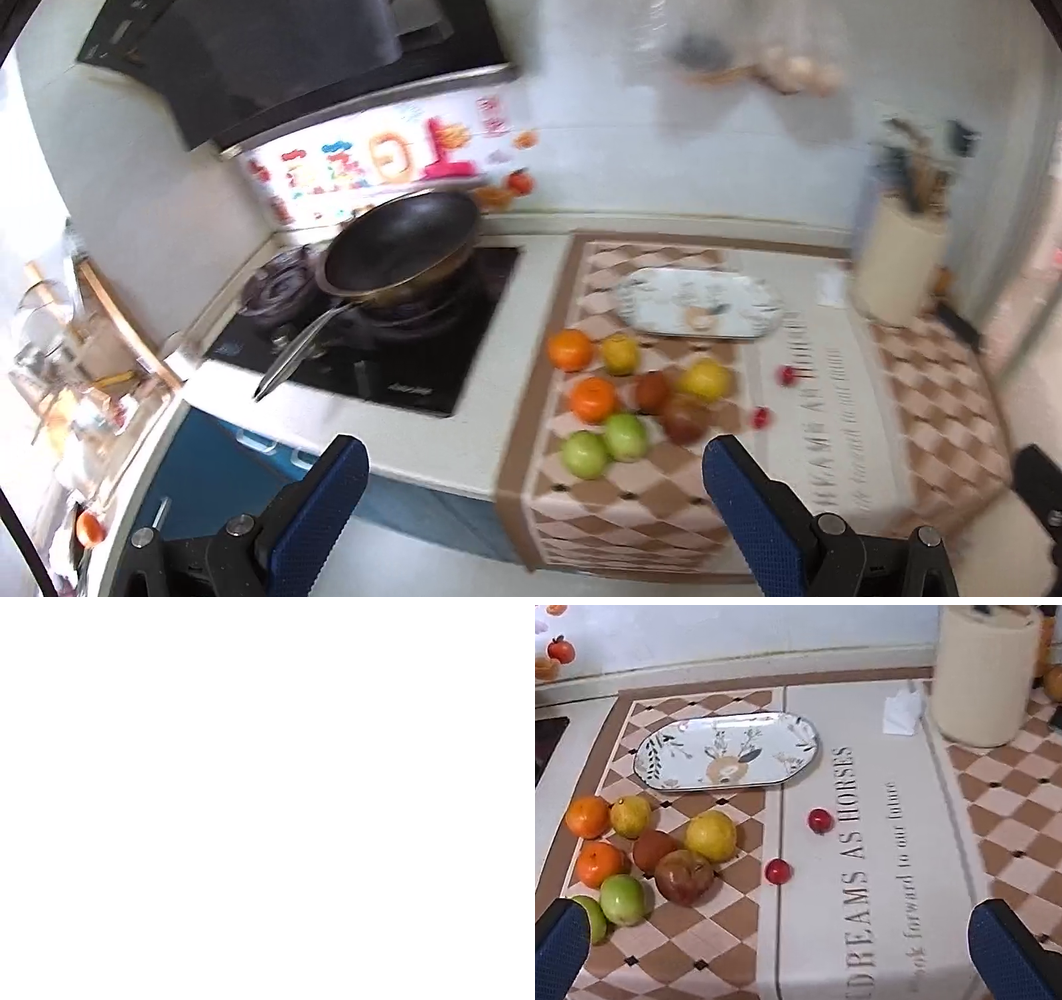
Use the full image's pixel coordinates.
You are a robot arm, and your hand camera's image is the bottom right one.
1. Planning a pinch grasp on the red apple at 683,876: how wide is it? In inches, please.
2.5 inches
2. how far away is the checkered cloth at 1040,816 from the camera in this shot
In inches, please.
21.8 inches
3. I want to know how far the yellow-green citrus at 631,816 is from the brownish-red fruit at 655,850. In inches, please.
2.9 inches
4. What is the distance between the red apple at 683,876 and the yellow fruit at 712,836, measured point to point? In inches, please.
2.5 inches
